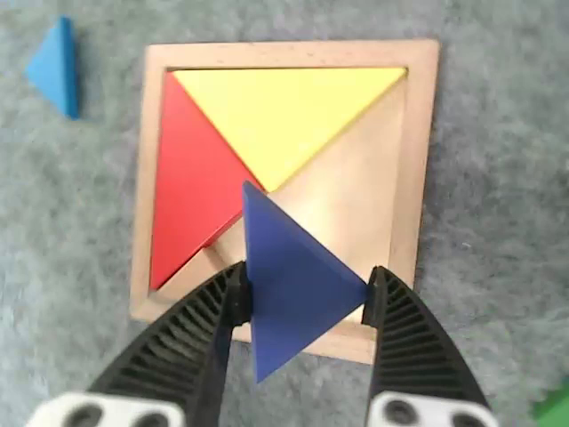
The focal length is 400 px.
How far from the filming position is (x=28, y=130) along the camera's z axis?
20.8 centimetres

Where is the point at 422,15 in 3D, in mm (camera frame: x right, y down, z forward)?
(49, -76, 154)

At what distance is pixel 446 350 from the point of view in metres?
0.09

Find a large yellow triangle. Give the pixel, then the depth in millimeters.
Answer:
[289,110], 162 millimeters

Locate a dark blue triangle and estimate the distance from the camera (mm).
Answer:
(289, 285), 114 mm

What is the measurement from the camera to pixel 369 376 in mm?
161

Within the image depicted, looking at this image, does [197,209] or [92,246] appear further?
[92,246]

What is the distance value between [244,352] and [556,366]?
12.0cm

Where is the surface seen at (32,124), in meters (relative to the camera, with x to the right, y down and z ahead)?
(-0.135, -0.046, 0.207)

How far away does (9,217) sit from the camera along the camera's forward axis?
0.21 metres

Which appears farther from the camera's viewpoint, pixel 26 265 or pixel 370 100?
pixel 26 265

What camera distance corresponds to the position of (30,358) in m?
0.21

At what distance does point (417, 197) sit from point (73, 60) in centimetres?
17.3

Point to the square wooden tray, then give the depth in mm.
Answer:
(422, 160), 150 mm

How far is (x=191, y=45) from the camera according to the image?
17.4 centimetres

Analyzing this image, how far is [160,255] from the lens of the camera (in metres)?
0.18

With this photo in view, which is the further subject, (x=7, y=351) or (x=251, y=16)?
(x=7, y=351)

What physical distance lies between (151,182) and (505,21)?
0.15 meters

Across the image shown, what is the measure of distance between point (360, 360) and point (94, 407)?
10.4 cm

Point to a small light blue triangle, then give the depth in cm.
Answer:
(58, 67), 19.0 cm

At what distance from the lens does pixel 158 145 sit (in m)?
0.18

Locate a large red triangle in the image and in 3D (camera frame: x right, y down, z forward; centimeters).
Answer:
[188, 190], at (-4.6, -1.0, 17.5)
